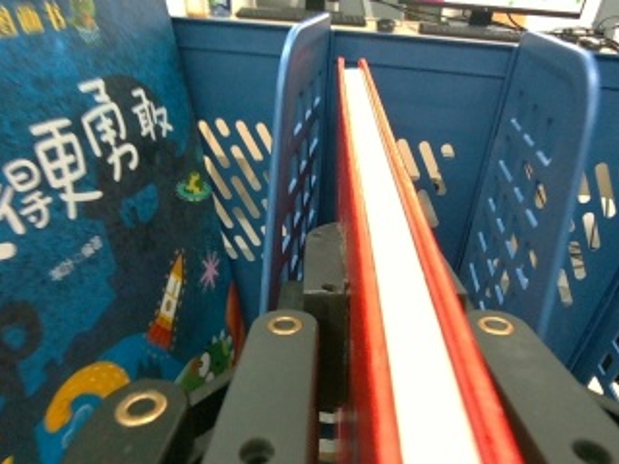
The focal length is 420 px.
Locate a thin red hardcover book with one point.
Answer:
(383, 194)

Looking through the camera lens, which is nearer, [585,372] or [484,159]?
[484,159]

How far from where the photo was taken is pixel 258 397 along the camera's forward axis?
56 millimetres

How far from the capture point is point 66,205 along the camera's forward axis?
0.133 m

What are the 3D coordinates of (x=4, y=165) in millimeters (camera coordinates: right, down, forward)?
(-80, -18, 114)

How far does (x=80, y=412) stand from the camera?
14.0 cm

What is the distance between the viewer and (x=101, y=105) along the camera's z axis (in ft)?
0.481

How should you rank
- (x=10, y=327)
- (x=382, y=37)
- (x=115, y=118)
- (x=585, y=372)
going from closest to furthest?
1. (x=10, y=327)
2. (x=115, y=118)
3. (x=382, y=37)
4. (x=585, y=372)

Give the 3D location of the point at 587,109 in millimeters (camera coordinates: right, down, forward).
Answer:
(72, -32, 104)

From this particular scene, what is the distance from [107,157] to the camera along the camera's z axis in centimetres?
15.0

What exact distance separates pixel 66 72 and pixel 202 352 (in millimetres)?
143

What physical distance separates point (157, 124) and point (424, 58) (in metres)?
0.117

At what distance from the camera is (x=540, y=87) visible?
14.1 centimetres

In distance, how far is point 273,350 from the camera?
66 millimetres

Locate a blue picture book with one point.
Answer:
[64, 194]

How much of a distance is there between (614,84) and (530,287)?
0.107m

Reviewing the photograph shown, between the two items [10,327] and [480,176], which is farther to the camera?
[480,176]

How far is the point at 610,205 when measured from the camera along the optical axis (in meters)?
0.195

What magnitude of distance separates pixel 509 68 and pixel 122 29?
15.4 cm
